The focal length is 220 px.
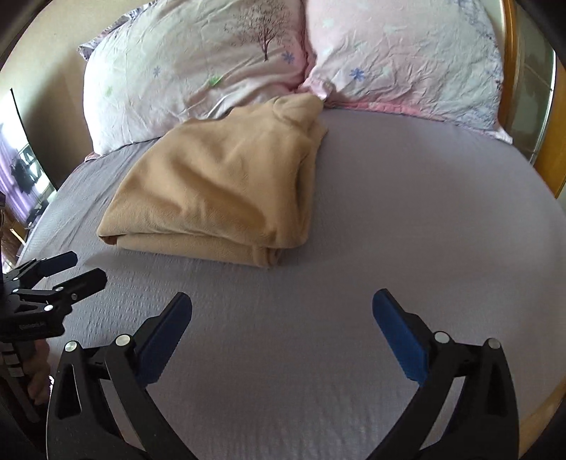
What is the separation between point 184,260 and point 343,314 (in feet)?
0.414

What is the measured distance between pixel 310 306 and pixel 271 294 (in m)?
0.026

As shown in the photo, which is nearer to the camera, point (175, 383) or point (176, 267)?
point (175, 383)

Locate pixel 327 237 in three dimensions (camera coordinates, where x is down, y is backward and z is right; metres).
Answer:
(0.005, -0.162, 0.034)

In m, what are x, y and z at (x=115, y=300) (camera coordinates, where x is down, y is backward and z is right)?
(0.060, -0.140, -0.145)

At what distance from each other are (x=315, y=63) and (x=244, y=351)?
0.420 m

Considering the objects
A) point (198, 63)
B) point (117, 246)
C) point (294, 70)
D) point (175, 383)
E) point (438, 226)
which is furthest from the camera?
point (294, 70)

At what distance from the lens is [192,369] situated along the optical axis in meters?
0.106

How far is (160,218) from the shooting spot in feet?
0.457

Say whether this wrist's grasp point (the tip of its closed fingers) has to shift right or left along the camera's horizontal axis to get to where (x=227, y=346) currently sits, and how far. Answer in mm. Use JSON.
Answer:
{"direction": "left", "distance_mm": 35}

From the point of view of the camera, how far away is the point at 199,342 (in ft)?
0.388

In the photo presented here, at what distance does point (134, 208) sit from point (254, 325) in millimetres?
133

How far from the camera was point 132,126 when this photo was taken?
31.8cm

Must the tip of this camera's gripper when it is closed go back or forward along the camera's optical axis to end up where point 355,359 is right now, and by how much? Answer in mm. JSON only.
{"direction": "back", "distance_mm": 26}

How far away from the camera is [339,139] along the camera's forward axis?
26.2cm

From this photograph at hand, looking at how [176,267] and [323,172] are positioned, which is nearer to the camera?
[176,267]

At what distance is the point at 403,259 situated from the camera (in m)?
0.139

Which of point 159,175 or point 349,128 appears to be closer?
point 159,175

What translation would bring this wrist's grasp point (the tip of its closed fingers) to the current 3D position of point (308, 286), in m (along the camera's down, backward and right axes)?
(0.000, -0.009, 0.016)

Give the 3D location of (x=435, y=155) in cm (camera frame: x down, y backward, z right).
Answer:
(-10.2, -22.5, 20.7)

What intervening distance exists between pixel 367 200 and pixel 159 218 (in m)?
0.173

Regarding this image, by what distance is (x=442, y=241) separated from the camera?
14.2cm

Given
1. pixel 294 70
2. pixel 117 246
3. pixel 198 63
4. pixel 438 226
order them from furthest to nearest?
1. pixel 294 70
2. pixel 198 63
3. pixel 117 246
4. pixel 438 226

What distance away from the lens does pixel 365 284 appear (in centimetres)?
13.3

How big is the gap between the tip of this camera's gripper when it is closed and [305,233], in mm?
38

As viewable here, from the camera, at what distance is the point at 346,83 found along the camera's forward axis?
0.949 feet

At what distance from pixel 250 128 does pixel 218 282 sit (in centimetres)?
13.4
